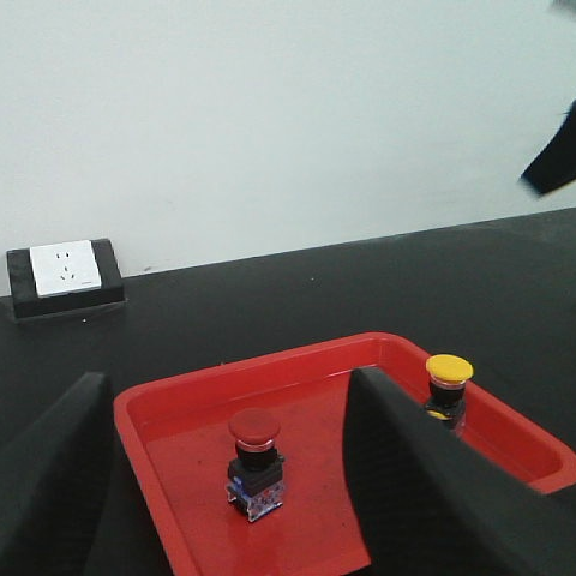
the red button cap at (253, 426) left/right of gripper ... right
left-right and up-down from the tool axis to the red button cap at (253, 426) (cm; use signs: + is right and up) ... 2.0, -20.4
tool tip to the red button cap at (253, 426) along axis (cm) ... 26.1
